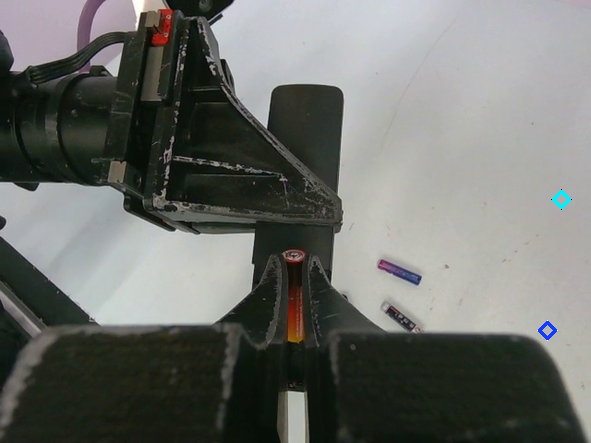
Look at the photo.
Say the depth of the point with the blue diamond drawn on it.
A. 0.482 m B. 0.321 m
B
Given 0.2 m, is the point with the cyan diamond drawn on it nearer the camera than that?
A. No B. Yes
A
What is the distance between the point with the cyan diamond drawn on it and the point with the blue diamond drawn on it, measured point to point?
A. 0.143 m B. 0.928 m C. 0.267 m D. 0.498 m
A
